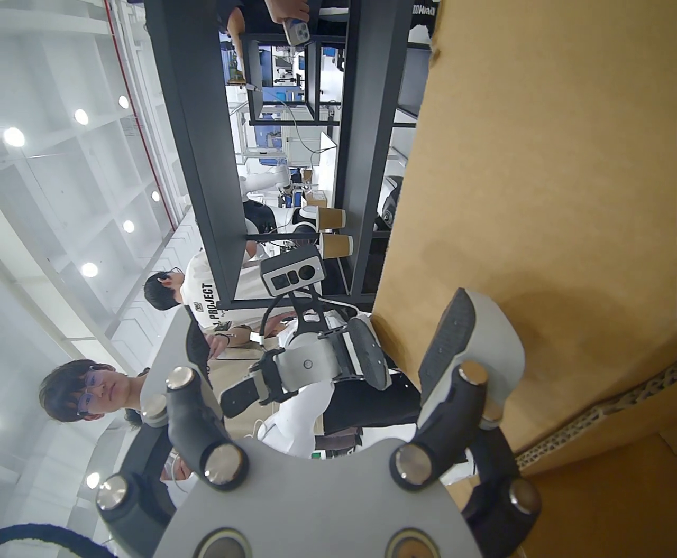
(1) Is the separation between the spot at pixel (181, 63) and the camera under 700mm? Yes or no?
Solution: yes
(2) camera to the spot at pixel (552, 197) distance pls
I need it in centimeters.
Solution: about 9.1cm
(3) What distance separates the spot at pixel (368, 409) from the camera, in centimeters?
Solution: about 77.8cm
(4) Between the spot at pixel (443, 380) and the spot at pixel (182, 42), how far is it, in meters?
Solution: about 0.544m
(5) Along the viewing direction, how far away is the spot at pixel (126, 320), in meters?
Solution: about 3.967m
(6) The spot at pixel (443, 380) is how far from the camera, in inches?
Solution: about 3.1in
